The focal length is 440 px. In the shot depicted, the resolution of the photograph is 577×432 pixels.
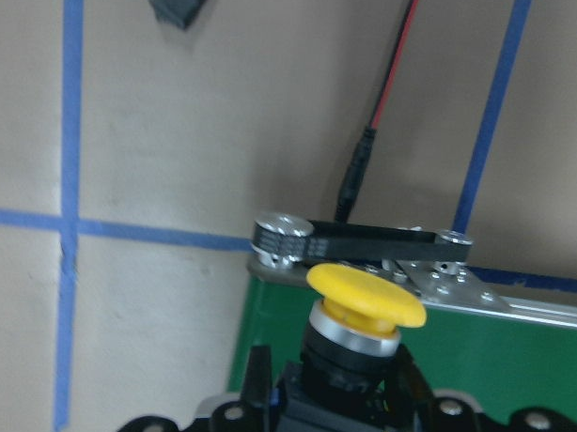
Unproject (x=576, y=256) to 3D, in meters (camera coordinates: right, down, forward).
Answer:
(0.195, 0.028, 0.292)

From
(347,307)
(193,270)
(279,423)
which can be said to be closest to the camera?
(279,423)

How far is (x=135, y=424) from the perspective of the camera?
0.102m

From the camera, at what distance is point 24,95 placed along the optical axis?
0.235 m

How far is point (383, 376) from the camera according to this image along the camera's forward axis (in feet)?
0.452

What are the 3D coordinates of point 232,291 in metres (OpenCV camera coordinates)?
(-0.035, 0.048, 0.277)

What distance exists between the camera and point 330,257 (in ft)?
0.679

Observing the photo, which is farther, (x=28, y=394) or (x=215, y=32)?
(x=28, y=394)

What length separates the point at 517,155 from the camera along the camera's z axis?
0.268 m

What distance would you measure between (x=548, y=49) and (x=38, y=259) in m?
0.326

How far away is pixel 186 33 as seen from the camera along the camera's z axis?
0.763ft

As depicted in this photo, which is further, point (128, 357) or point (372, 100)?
point (128, 357)

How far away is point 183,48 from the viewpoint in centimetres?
23.5

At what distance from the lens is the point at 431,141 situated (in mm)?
261

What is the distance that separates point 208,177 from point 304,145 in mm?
60

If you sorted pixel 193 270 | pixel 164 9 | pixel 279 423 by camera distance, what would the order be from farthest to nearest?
1. pixel 193 270
2. pixel 164 9
3. pixel 279 423

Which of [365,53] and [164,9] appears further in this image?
[365,53]

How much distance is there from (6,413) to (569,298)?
0.388 m

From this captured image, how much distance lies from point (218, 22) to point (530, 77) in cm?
18.3

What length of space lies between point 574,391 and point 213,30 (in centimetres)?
27.7

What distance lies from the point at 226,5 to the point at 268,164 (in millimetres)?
88

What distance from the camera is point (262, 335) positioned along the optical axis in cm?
20.7

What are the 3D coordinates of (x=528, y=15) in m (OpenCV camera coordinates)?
(0.137, -0.114, 0.245)
